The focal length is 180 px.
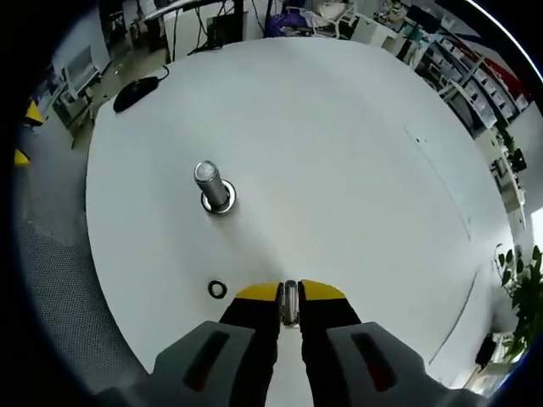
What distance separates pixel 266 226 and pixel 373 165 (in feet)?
0.566

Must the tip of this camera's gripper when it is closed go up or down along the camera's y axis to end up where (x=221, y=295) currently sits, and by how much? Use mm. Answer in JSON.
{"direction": "down", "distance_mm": 36}

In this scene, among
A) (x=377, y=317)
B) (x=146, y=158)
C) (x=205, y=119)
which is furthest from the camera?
(x=205, y=119)

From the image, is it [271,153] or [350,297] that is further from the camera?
[271,153]

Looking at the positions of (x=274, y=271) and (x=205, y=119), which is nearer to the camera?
(x=274, y=271)

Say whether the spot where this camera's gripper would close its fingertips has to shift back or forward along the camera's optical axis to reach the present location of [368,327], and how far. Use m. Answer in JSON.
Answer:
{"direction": "back", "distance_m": 0.078}

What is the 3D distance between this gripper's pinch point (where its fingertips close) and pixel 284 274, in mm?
44

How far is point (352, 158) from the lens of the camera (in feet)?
0.750

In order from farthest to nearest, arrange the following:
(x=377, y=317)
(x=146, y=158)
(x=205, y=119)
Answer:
(x=205, y=119) → (x=146, y=158) → (x=377, y=317)

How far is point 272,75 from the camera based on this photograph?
0.280 meters

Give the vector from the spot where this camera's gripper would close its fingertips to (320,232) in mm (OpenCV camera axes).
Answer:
(29, -23, 59)

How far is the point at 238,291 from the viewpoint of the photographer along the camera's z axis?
156 millimetres

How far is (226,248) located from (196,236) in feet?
0.114

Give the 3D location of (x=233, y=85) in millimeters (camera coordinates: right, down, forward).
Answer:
(-86, -205, 257)

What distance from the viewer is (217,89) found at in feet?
0.819

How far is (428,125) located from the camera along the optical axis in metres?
0.318

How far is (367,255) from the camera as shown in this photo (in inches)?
7.24

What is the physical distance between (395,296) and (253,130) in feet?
0.935

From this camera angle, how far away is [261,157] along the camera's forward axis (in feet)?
0.688

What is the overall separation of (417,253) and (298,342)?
0.633ft

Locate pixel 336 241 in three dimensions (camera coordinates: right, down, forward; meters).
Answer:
(0.058, 0.042, 0.186)

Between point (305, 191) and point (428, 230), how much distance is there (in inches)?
8.16

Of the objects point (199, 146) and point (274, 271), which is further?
point (199, 146)

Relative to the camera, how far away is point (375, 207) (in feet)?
0.679

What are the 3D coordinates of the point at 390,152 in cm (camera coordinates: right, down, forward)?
(17.7, -8.2, 24.8)

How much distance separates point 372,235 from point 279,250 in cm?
11.3

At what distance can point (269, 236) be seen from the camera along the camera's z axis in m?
0.179
